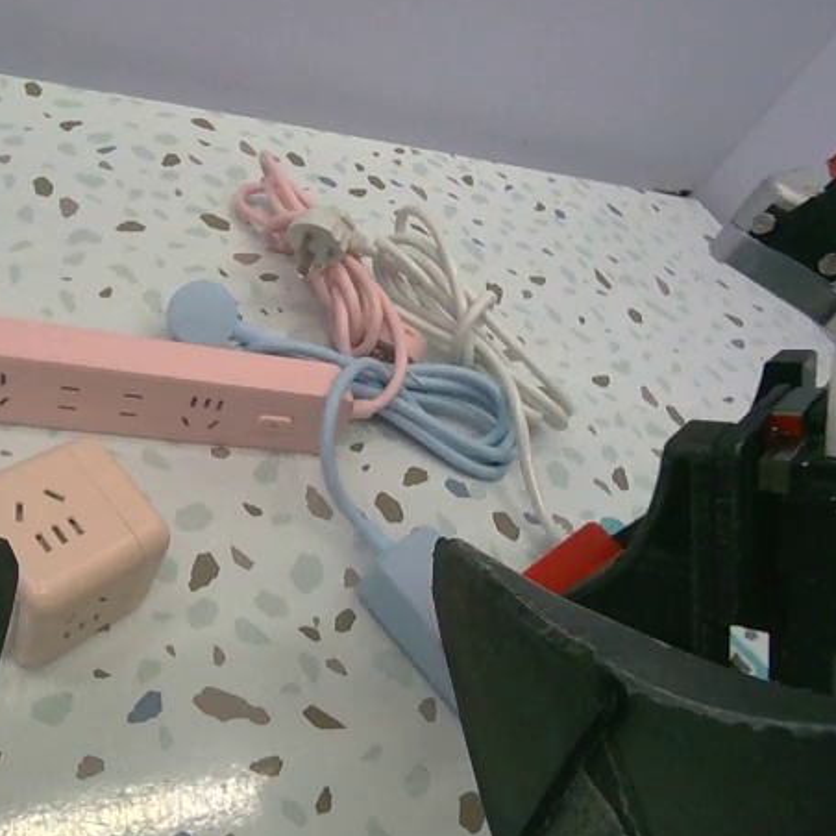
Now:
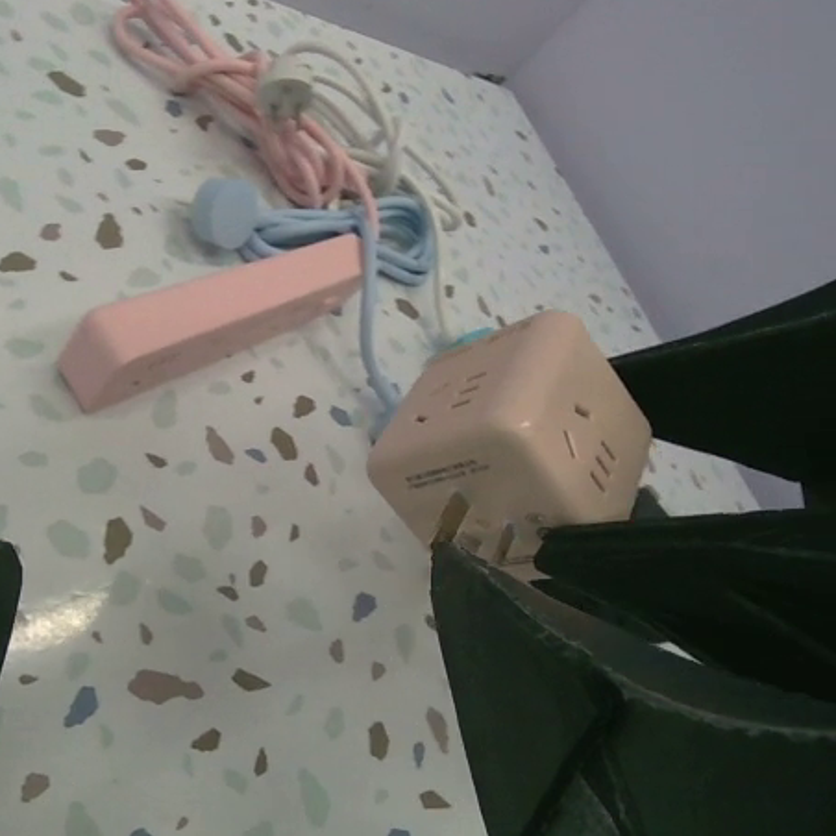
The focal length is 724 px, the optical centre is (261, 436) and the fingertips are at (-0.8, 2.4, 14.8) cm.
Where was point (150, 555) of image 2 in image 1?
[234, 589]
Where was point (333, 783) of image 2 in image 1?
out of view
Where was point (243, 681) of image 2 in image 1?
[314, 718]
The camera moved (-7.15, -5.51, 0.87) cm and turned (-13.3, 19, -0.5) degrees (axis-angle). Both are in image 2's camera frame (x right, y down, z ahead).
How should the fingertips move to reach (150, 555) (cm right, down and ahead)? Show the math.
Same point in image 1: (234, 589)
Lens distortion: small
Without the rotation = (234, 589) rotated by (13.3, -19, 0.5) degrees = (-17, 420)
Parallax in x = -17 - 150 = -167 px
Pixels from centre = -17 - 261 = -278 px
Depth = (focal length × move right - pixels from centre × move ahead) / parallax = (724 × (-7.15) - (-278) × 0.87) / (-167) = (-5176.6 - (-241.86)) / (-167) = -4934.74 / (-167) = 29.5 cm
Right of the camera = (x - centre x) × depth / focal length = (150 - 261) × 29.5 / 724 = -4.5 cm
Down from the camera = (y - centre y) × depth / focal length = (555 - 436) × 29.5 / 724 = 4.8 cm
From the fingertips = (right, down, depth) - fingertips = (-4.5, 4.8, 29.5) - (-0.8, 2.4, 14.8) = (-3.7, 2.4, 14.7) cm
If I closed now, would that point be between the fingertips? no
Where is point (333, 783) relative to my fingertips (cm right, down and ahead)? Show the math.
Same point in image 1: out of view, so can't triangulate
Estimated depth ≈ 29.6 cm
Right of the camera = (x - centre x) × depth / focal length = (333 - 261) × 29.6 / 724 = 2.9 cm
Down from the camera = (y - centre y) × depth / focal length = (783 - 436) × 29.6 / 724 = 14.2 cm
From the fingertips = (right, down, depth) - fingertips = (2.9, 14.2, 29.6) - (-0.8, 2.4, 14.8) = (3.7, 11.8, 14.8) cm
If I closed now, would that point be between the fingertips? no
